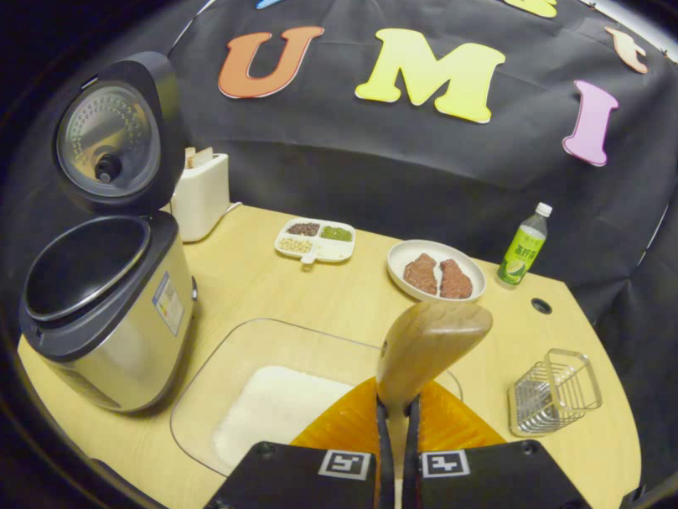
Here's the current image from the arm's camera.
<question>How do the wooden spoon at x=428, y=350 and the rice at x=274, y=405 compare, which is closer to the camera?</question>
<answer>The wooden spoon.</answer>
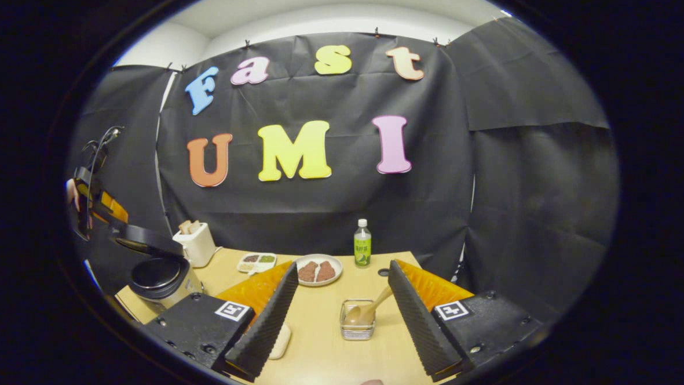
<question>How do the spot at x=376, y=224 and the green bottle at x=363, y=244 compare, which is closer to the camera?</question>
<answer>The green bottle at x=363, y=244.</answer>
